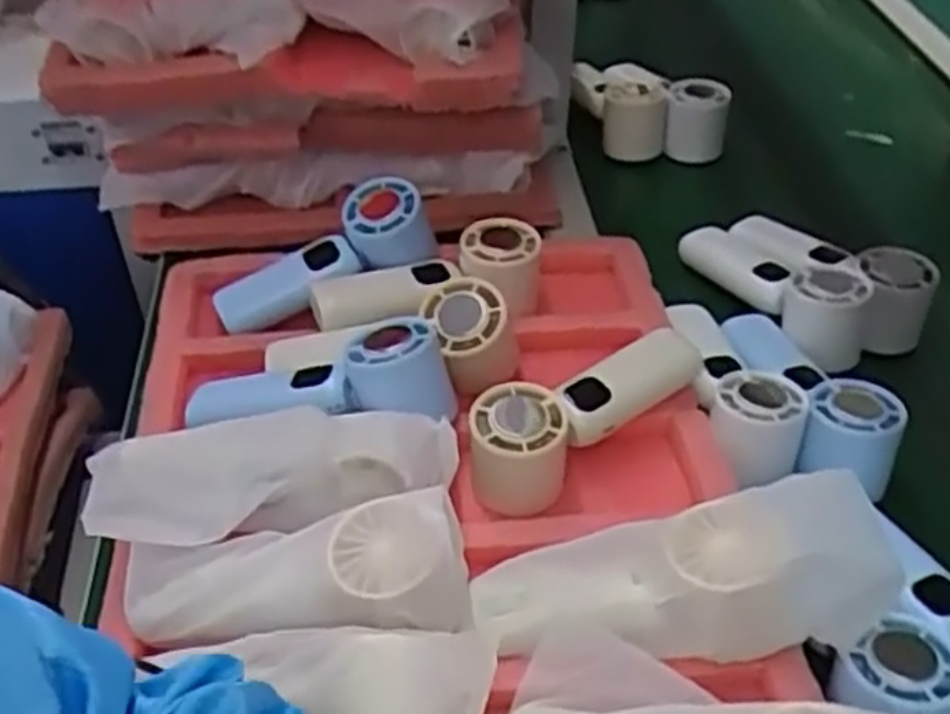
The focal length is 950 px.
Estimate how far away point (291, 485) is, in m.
0.470
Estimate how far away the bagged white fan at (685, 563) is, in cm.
45.2
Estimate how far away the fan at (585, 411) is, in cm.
56.4
